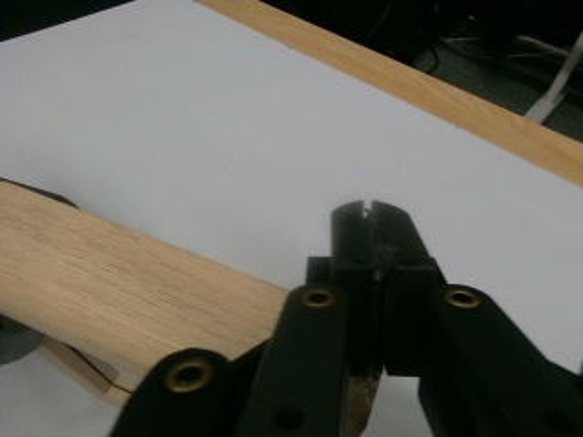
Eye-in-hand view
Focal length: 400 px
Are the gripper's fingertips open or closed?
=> The fingertips are closed together, or very nearly so.
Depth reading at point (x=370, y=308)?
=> 78 millimetres
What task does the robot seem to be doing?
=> Handling or reaching for a wooden object
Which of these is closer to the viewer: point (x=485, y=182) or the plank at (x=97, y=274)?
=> the plank at (x=97, y=274)
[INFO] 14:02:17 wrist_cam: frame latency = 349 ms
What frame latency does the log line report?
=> The log line reports a frame latency of 349 ms.
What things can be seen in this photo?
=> A black gripper, a light wooden piece, a white surface with a wooden edge, and some cables in the dark background.
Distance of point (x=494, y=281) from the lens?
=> 240 millimetres
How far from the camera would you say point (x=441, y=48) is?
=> 1635 millimetres
